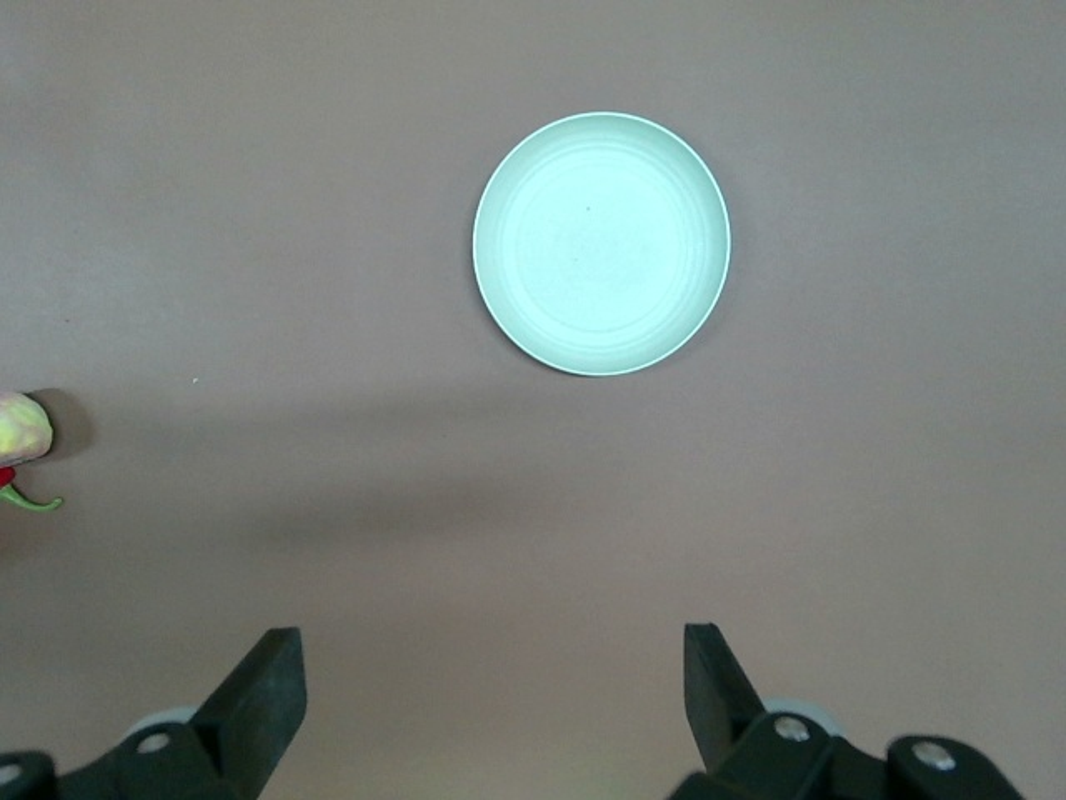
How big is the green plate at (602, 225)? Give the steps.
Actual size ~ 22.6 cm
Edge pixels: (601, 112), (601, 374)
Apparent size = 374 - 112 = 262 px
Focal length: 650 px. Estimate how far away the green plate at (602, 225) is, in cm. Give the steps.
Distance = focal length * actual size / apparent size = 650 * 22.6 / 262 = 56.1 cm
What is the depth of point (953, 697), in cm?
65.3
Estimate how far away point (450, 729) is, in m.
0.655
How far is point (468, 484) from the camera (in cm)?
61.6
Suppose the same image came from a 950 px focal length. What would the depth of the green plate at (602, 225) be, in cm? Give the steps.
Distance = focal length * actual size / apparent size = 950 * 22.6 / 262 = 81.9 cm
